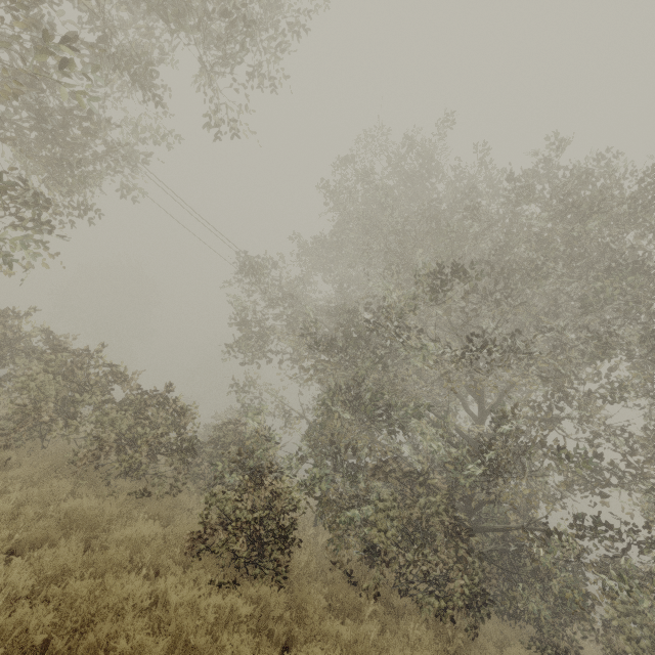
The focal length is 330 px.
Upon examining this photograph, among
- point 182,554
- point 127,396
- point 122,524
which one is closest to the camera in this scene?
point 182,554

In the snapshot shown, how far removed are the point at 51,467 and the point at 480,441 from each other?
381 inches

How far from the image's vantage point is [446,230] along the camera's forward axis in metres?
9.21

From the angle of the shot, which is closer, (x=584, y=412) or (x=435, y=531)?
(x=584, y=412)

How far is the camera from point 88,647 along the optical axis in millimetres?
3342

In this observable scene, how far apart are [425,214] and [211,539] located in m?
11.2

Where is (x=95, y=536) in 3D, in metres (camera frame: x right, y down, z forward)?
(-4.36, 3.94, 6.16)

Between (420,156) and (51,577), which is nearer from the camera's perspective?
(51,577)

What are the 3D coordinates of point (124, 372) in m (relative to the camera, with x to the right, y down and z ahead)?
(-6.06, 1.33, 9.77)

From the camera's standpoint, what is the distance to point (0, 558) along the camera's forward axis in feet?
14.8

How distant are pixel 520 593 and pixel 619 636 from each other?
6.47 ft

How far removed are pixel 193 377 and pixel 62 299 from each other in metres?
23.2

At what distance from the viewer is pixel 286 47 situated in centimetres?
823

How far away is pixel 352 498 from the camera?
895 cm

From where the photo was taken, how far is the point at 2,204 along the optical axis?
20.1 ft

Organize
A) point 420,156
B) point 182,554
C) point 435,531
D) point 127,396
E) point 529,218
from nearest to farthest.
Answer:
point 182,554 → point 529,218 → point 435,531 → point 127,396 → point 420,156

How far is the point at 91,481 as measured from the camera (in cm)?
810

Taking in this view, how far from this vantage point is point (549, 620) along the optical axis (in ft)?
28.1

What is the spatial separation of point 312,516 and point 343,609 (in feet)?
21.5

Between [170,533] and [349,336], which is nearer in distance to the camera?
[170,533]

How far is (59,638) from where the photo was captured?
3.56 m
